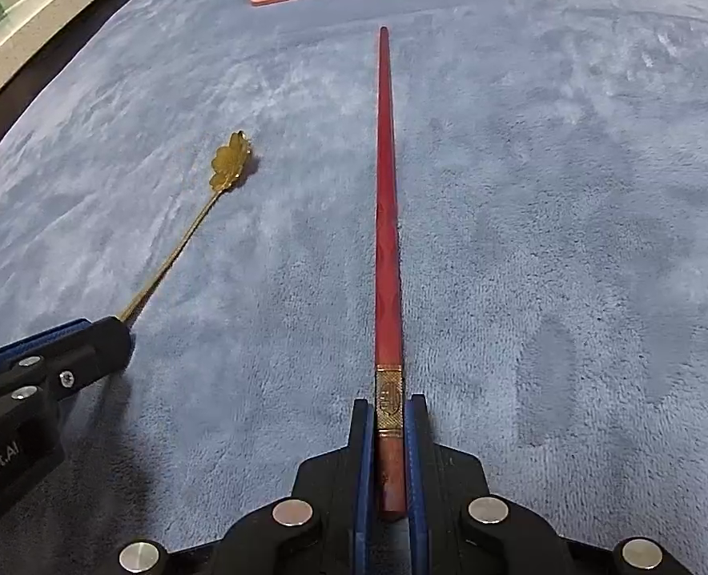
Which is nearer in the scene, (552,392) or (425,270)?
(552,392)

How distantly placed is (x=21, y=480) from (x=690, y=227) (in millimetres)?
193

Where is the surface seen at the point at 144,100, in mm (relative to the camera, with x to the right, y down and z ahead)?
(-137, -120, 285)

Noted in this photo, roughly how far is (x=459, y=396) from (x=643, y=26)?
0.710 ft

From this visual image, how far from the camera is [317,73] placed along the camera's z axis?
0.779 ft

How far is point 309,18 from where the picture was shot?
0.933 ft

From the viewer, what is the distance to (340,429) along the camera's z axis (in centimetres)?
13.0

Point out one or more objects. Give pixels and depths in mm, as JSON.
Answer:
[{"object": "red chopstick", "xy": [386, 203], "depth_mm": 169}]

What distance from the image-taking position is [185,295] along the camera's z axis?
0.17 m

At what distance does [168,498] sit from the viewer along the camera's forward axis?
0.13 m

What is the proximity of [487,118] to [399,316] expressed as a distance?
0.10 meters

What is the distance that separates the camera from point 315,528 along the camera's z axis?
0.234 ft

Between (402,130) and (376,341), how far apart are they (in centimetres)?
9.7

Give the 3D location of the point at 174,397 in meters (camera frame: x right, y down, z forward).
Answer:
(-0.059, 0.035, 0.151)

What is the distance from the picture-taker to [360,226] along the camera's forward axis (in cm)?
16.9

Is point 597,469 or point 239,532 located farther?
point 597,469

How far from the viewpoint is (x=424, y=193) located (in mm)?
170

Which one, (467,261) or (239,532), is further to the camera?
(467,261)
